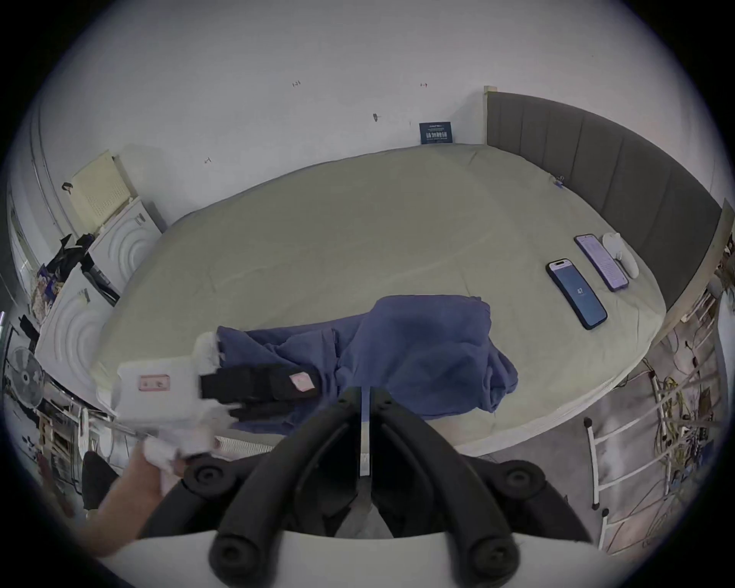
How far away does the spot at (427, 232) sit from the point where this was shot (millimetres)? Don't use digits.
Answer:
four hundred twenty-four millimetres
Please tell me the depth of the spot at (300, 327) as seen from the camera. (Unit: millimetres) Don't use digits.
Answer:
three hundred twenty-two millimetres
How far away does the spot at (359, 206) sit from the point where this was shot (millimetres)? Don't use digits.
Answer:
five hundred forty-seven millimetres
distance from camera to the spot at (399, 334) (millimetres)? Don't use digits.
Answer:
two hundred twenty-six millimetres
Which one is closer to the lens, the spot at (249, 178) or the spot at (314, 176), in this image?
Answer:
the spot at (314, 176)
The spot at (407, 369) is how far from the camera (millimetres)? Don't use digits.
Answer:
two hundred fourteen millimetres
